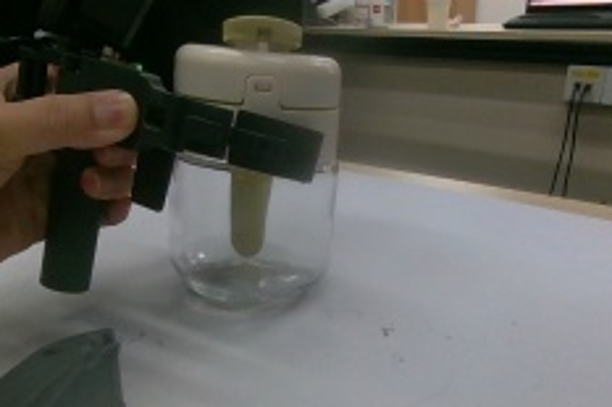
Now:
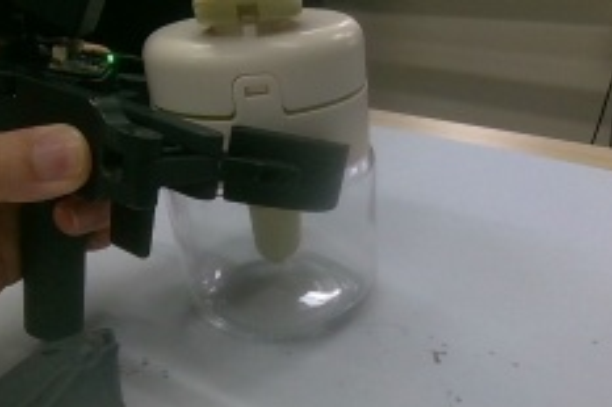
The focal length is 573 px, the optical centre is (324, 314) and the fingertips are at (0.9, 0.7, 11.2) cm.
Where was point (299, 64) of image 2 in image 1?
[295, 75]
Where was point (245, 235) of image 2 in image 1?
[223, 234]
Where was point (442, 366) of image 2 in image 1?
[387, 335]
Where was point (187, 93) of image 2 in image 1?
[208, 84]
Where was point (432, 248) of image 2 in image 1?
[382, 254]
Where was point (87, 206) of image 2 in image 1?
[112, 172]
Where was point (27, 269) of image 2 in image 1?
[50, 230]
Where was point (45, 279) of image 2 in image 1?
[63, 241]
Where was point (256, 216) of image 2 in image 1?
[234, 214]
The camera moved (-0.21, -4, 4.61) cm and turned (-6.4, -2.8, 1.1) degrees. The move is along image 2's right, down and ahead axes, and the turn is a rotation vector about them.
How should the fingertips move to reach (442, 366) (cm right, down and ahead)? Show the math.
In image 1: (387, 335)
Lens distortion: small
With the camera's turn undone = (387, 335) rotated by (6.4, 2.8, -1.1) degrees = (415, 269)
Disparity in y = 269 - 366 = -97 px
Pixels from centre = 269 - 314 = -45 px
Depth = (focal length * move down - pixels from centre * move ahead) / disparity = (573 * (-4) - (-45) * 4.61) / (-97) = (-2292 - (-207.45)) / (-97) = -2084.55 / (-97) = 21.5 cm
Right of the camera = (x - centre x) * depth / focal length = (442 - 324) * 21.5 / 573 = 4.4 cm
Down from the camera = (y - centre y) * depth / focal length = (366 - 314) * 21.5 / 573 = 2.0 cm
Offset = (right, down, depth) - fingertips = (4.4, 2.0, 21.5) - (0.9, 0.7, 11.2) = (3.5, 1.3, 10.3) cm
Between the fingers? no
